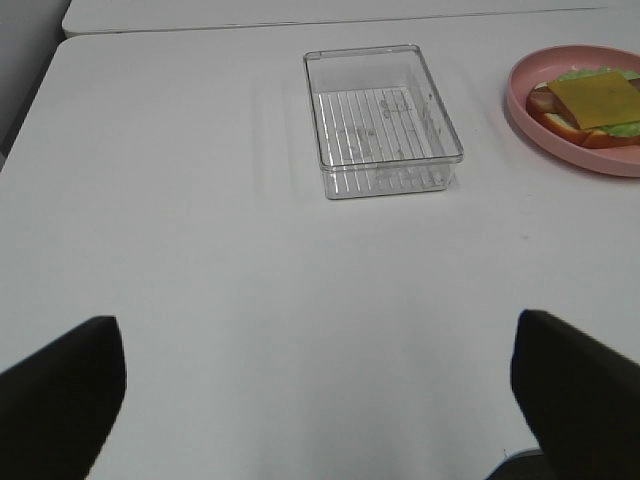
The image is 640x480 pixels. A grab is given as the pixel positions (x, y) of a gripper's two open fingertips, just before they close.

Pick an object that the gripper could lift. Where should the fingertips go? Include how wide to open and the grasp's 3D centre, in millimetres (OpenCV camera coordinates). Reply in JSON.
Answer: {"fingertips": [[405, 115], [452, 107]], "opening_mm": 55, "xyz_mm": [120, -115, 536]}

